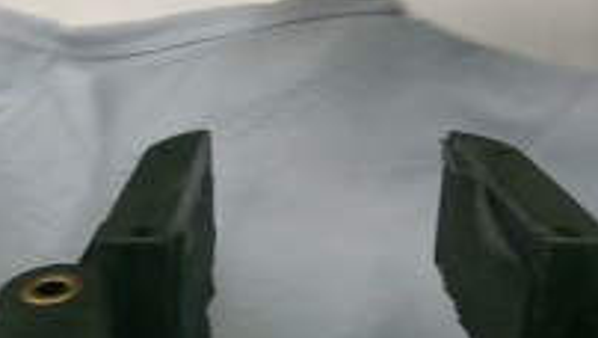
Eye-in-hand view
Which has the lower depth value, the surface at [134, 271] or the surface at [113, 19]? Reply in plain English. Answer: The nearer one is the surface at [134, 271].
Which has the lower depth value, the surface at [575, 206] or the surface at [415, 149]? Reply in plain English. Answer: The nearer one is the surface at [575, 206].
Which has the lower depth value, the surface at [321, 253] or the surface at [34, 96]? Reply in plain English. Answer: The nearer one is the surface at [321, 253].
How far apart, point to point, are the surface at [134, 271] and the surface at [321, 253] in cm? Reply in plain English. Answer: Around 12.1 centimetres, point to point.
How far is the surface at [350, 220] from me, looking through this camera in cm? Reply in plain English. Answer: About 20.3 centimetres from the camera.
